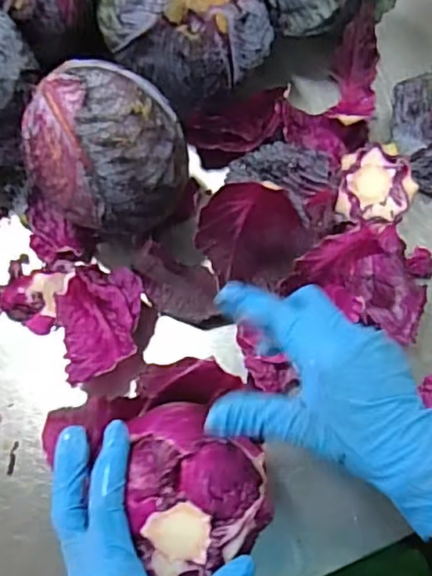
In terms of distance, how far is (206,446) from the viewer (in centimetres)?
37.7

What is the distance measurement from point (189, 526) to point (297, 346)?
0.432 ft

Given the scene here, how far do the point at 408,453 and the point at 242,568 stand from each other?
128mm

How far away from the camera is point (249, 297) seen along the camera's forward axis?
376 mm

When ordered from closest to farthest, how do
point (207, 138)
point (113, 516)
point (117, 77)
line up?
point (113, 516), point (117, 77), point (207, 138)

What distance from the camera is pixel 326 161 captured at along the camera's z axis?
0.518 m

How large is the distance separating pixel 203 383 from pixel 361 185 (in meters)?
0.222

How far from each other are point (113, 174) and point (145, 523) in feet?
0.807

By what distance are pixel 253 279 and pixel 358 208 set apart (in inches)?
4.48

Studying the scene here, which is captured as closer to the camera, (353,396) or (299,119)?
(353,396)

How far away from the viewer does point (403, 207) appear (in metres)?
0.508

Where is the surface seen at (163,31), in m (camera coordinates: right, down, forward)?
(-0.038, -0.203, 0.494)

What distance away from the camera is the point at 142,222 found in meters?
0.492

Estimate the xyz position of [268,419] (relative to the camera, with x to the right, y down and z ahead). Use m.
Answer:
(0.032, 0.077, 0.340)

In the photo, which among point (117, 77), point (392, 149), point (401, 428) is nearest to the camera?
point (401, 428)

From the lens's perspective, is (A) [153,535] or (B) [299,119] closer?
(A) [153,535]

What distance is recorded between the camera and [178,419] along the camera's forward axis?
1.285 feet

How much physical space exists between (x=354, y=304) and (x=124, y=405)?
0.204 meters

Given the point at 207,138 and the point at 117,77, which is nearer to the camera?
the point at 117,77

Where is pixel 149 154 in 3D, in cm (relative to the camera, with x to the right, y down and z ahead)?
(-4.7, -9.7, 45.5)

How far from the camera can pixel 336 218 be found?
0.534 m

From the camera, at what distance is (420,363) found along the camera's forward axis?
0.488 metres

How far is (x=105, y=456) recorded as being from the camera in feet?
1.216
